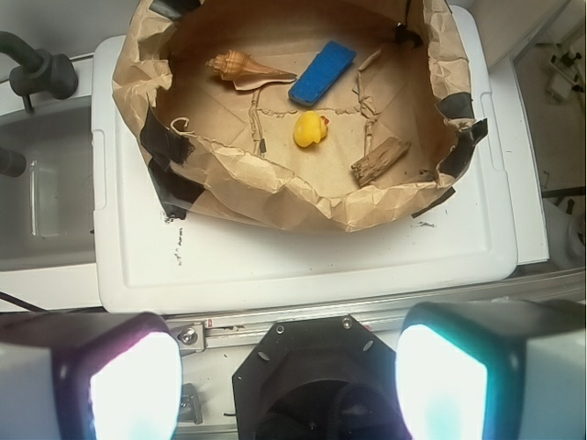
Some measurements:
If the tan seashell were knocked directly away from the blue sponge, would it slide toward the left or right edge of the picture? -> left
When the tan seashell is spotted after the blue sponge during a straight side-to-side glance across the photo, toward which side, left or right, is the glance moving? -> left
